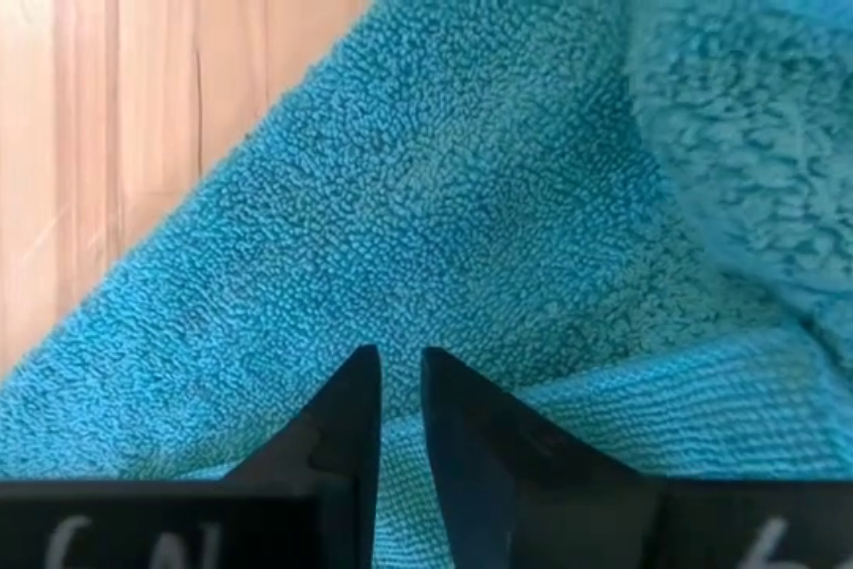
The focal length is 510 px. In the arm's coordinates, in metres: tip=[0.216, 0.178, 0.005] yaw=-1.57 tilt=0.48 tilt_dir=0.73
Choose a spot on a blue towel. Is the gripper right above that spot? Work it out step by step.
Blue towel: pixel (547, 188)
Spot straight below the gripper: (428, 362)
Error right in the picture ≈ 0.026 m
Error up in the picture ≈ 0.040 m
Picture right, in the arm's axes = (cos(yaw), sin(yaw)) = (cos(-1.57), sin(-1.57)) = (0.001, -1.000)
Picture up, in the arm's axes = (-sin(yaw), cos(yaw)) = (1.000, 0.001)
Move = error right × picture right + error up × picture up = 0.026 × (0.001, -1.000) + 0.040 × (1.000, 0.001) = (0.040, -0.026) m
Target = tip + move = (0.216, 0.178) + (0.040, -0.026) = (0.256, 0.152) m
Distance to move = √(0.040² + (-0.026)²) = 0.048 m
Lined up (within 0.02 m)? 0.048 ≥ 0.02, so no
